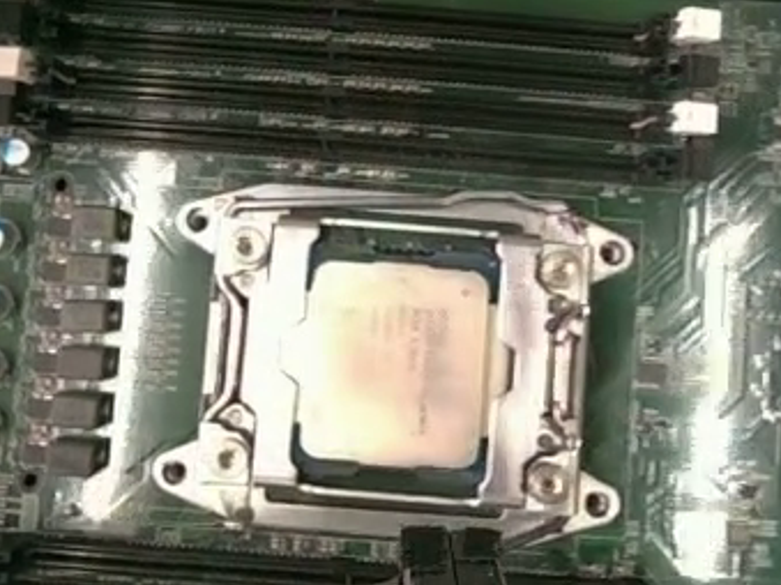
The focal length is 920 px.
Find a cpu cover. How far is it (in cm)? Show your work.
Position in the image: (254, 348)
Opposite edges: (380, 538), (399, 195)
Span in the image = √((399 − 380)² + (538 − 195)²) = 344 px
Physical span ≈ 7.6 cm
Depth = focal length × physical span / span in the image = 920 × 7.6 / 344 = 20.3 cm
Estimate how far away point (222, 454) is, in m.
0.198
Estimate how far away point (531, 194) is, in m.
0.209
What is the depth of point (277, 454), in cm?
19.6
